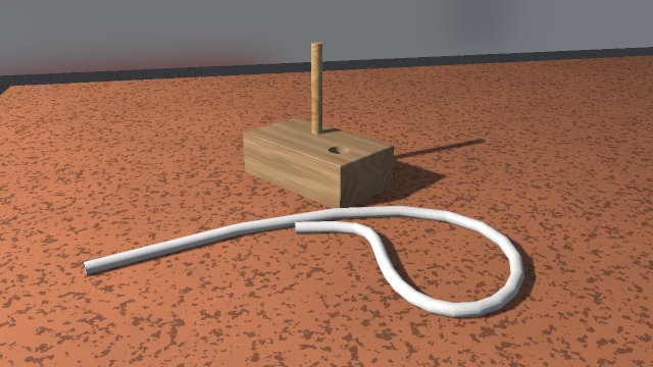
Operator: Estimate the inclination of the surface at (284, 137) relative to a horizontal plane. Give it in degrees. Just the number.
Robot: 0
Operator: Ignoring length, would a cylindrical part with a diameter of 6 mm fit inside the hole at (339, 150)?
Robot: Yep.
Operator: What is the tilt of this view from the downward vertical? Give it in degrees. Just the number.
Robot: 67
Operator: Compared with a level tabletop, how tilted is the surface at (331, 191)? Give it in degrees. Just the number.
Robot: 90
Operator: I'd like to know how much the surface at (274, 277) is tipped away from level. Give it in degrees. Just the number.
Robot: 0
